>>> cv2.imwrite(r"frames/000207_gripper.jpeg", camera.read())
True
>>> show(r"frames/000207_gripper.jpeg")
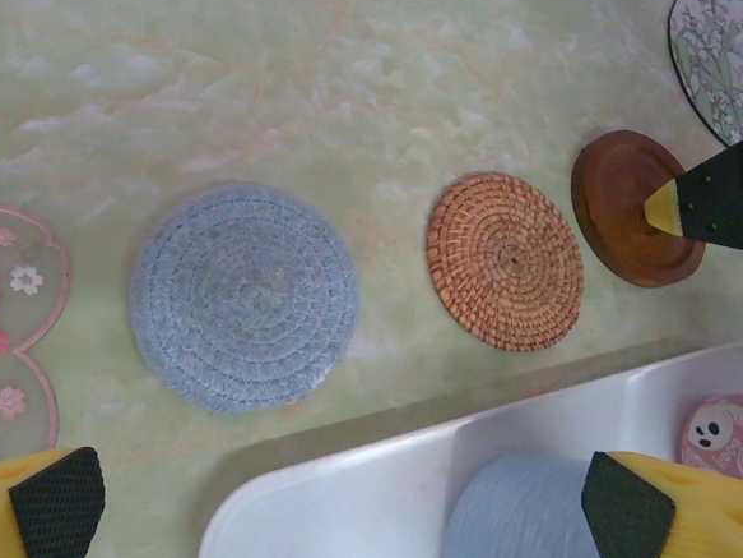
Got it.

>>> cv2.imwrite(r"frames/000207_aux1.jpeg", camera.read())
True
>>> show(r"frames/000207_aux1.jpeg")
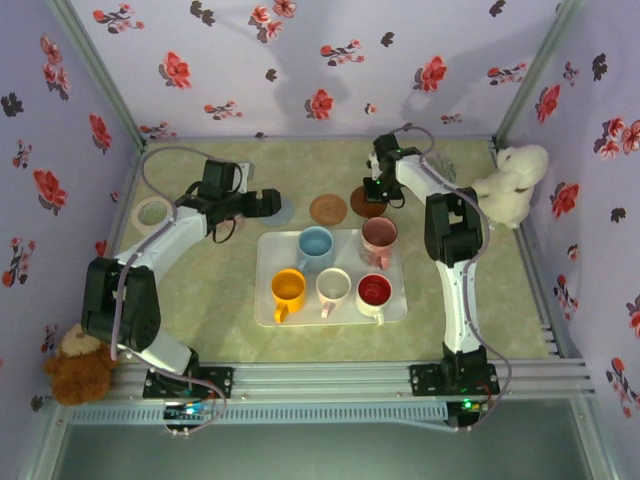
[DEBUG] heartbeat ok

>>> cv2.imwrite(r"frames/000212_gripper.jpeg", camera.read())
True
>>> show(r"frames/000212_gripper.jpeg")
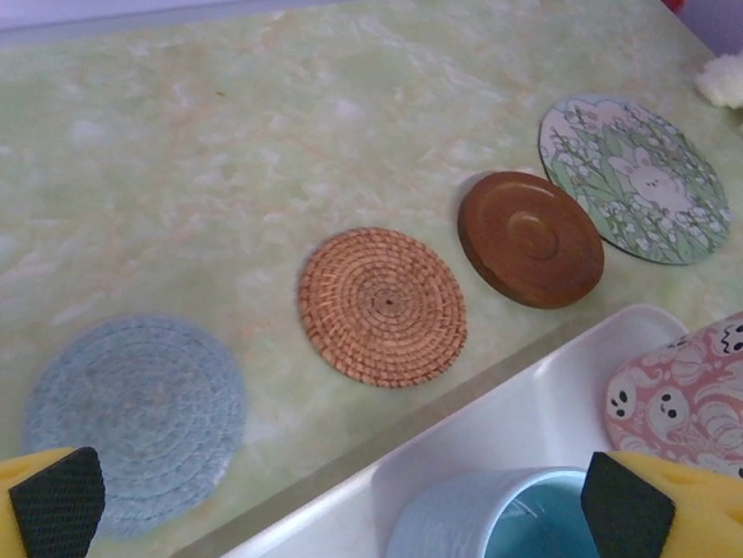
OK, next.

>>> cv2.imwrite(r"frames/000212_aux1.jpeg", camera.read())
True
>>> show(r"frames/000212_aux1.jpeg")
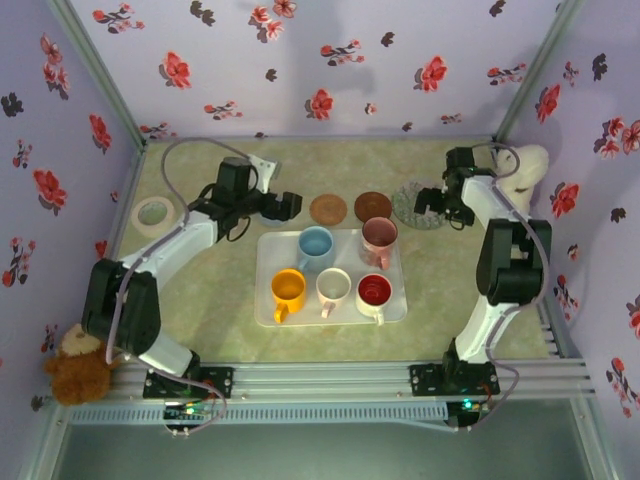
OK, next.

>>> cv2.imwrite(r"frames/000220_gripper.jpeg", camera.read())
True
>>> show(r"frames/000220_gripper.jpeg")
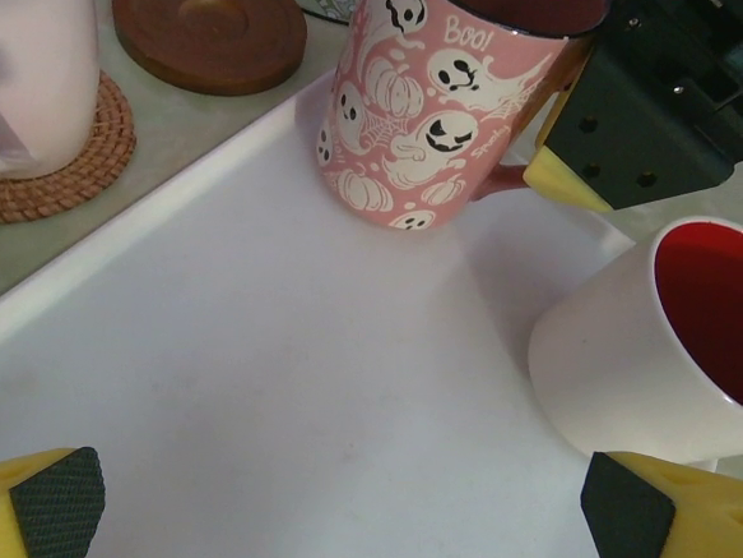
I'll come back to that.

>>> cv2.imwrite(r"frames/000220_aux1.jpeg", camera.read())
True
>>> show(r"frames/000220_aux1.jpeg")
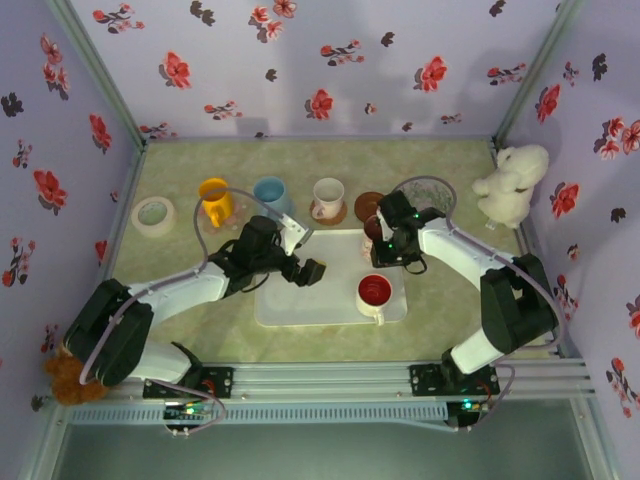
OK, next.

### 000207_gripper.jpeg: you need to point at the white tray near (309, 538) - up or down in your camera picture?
down

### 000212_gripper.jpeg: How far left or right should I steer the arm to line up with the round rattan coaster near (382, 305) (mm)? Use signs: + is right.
24

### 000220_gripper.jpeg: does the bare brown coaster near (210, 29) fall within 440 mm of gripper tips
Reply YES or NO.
YES

